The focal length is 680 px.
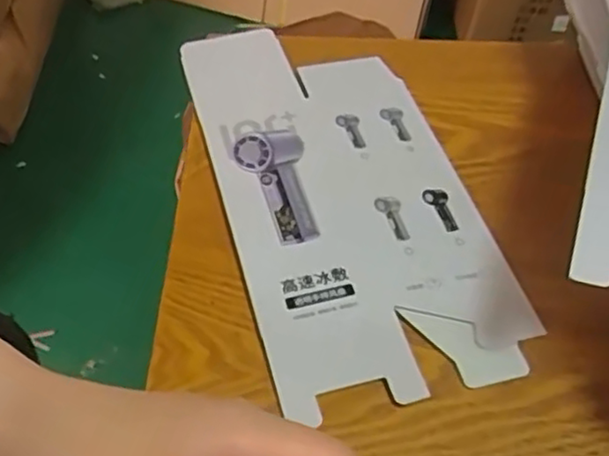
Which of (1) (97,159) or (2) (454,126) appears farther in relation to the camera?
(1) (97,159)

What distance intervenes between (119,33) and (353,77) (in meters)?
1.274

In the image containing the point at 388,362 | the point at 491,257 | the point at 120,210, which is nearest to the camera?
the point at 388,362

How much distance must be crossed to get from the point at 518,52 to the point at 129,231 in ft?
3.527

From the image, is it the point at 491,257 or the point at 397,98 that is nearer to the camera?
the point at 491,257

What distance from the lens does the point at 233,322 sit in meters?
0.343

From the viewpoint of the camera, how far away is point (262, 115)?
0.427 meters

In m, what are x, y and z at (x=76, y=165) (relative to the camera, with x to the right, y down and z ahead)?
(-0.503, -0.137, 1.468)

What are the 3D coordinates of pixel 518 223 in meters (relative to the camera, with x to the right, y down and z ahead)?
(0.121, -0.003, 0.392)

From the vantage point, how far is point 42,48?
60.82 inches

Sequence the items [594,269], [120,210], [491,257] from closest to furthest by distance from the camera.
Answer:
[594,269], [491,257], [120,210]

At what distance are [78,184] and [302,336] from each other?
1229mm

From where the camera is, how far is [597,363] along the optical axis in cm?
33.6

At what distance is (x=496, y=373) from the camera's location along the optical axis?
13.02 inches

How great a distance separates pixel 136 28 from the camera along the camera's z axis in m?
1.598

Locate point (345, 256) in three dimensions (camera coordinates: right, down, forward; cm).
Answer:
(2.2, 1.5, 36.2)

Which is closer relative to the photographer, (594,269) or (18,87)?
(594,269)

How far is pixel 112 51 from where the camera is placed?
1.548m

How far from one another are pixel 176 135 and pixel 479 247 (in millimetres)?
1181

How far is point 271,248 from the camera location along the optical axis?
365mm

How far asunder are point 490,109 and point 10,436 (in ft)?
1.161

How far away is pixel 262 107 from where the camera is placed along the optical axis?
0.431 metres

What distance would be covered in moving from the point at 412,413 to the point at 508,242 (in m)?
0.123
